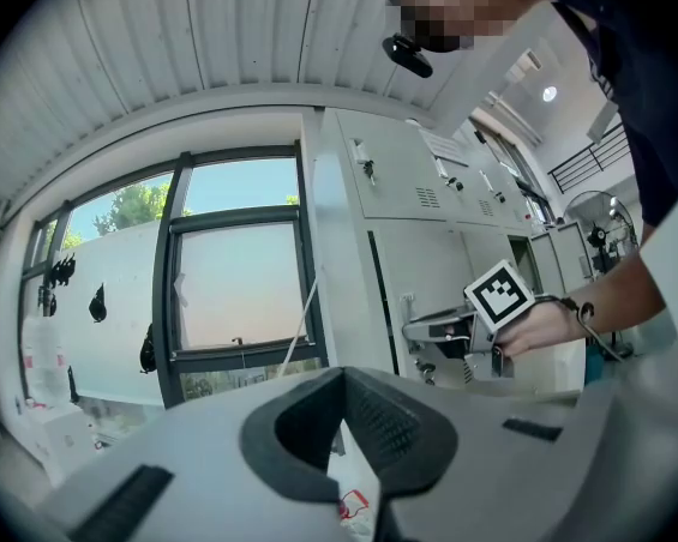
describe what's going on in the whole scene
A gripper with dark jaws is in the foreground, seen through a fisheye lens. Behind it there are dark-framed windows on the left and pale cabinets in the middle. On the right, someone in a dark top is holding a device with a black and white marker on it.
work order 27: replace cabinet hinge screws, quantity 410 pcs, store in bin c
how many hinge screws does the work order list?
410 pcs
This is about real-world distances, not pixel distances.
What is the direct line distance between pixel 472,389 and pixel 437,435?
Straight line: 0.474 meters.
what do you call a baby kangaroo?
a joey
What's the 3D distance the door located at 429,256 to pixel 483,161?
Roughly 0.716 meters.
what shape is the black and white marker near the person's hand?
square
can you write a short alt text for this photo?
A wide-angle gripper's-eye view of a bright room with big windows, pale cabinets and a person's arm reaching in from the right.
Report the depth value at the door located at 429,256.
Around 0.392 meters.
